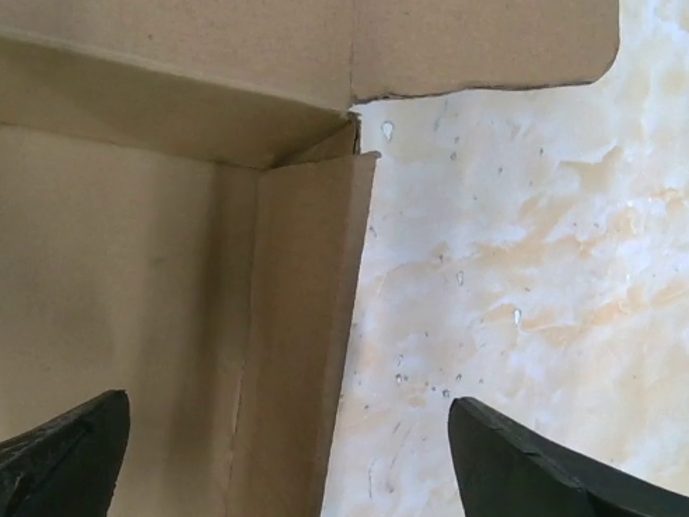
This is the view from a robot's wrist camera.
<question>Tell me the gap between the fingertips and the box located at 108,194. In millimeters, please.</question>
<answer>Distance is 78 mm.</answer>
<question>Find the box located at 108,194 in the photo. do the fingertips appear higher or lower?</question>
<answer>The fingertips are lower in the photo.</answer>
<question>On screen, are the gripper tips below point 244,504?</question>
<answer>No.</answer>
